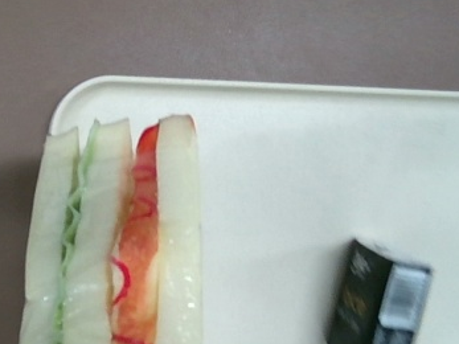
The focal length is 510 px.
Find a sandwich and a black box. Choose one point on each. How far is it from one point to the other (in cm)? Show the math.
Sandwich: pixel (110, 314), depth ~ 11.9 cm
Black box: pixel (377, 314), depth ~ 28.1 cm
Gap across the image ~ 12.8 cm
Depth gap = 28.1 - 11.9 = 16.2 cm
Distance = sqrt(gap across the image**2 + depth gap**2) = sqrt(12.8**2 + 16.2**2) = 20.6 cm
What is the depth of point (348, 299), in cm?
31.3
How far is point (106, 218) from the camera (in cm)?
13.2
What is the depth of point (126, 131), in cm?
15.3
